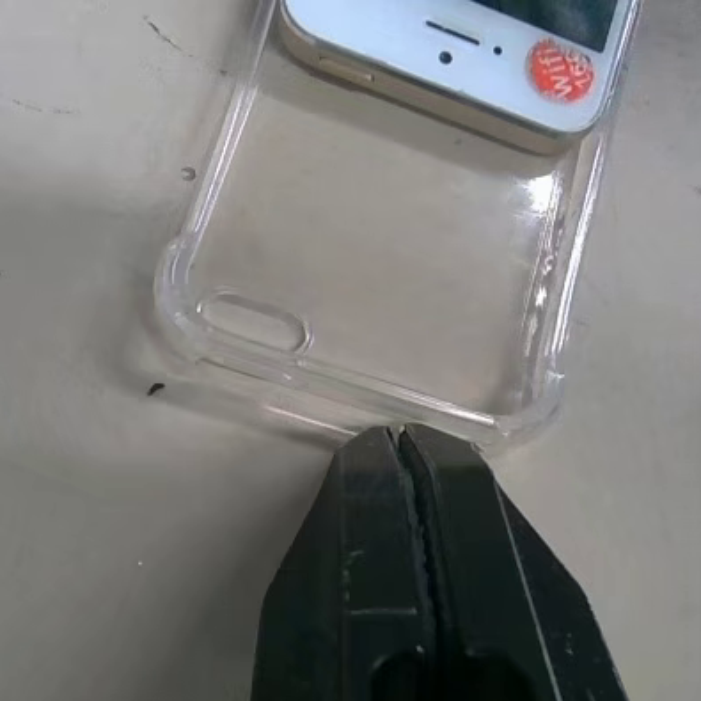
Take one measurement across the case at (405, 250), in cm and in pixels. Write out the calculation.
True size ≈ 6.0 cm
Edge pixels: (201, 184), (568, 304)
Apparent size = √((568 − 201)² + (304 − 184)²) = 386 px
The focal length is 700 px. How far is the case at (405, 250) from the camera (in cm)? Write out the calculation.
Depth = focal length × true size ÷ apparent size = 700 × 6.0 ÷ 386 = 10.9 cm
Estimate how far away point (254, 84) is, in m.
0.11
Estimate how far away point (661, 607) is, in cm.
10.4
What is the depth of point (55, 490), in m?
0.09
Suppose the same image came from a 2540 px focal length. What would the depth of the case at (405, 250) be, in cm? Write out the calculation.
Depth = focal length × true size ÷ apparent size = 2540 × 6.0 ÷ 386 = 39.5 cm
